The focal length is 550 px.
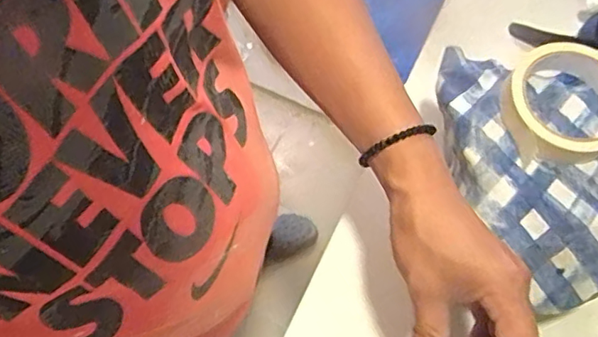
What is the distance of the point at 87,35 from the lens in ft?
0.75

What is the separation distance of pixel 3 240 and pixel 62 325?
0.08m

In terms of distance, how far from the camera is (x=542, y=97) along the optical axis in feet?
1.67

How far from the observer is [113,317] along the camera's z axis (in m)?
0.31

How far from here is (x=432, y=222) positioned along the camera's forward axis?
14.64 inches

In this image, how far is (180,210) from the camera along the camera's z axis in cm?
31.3

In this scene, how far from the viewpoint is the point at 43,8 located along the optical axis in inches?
8.17

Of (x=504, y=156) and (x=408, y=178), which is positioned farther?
(x=504, y=156)

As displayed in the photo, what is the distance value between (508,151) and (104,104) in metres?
0.34

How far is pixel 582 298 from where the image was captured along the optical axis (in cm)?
47.2

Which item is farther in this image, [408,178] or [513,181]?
[513,181]

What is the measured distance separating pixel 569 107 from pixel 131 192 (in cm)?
38.8

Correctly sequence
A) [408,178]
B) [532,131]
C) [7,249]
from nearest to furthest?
[7,249] → [408,178] → [532,131]

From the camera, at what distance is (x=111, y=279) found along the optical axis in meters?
0.29

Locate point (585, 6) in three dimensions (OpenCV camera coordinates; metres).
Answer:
(0.330, -0.187, 0.698)

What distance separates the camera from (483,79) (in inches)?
20.09

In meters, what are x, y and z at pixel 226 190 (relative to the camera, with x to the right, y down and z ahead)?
(-0.047, 0.015, 0.345)

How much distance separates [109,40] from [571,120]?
1.306 feet

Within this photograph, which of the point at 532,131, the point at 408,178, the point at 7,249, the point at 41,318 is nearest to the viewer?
the point at 7,249

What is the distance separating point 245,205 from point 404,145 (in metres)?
0.12

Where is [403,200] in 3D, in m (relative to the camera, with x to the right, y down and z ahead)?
(0.069, 0.023, 0.386)

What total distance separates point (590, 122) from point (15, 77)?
451 millimetres

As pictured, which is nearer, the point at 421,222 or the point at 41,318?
the point at 41,318
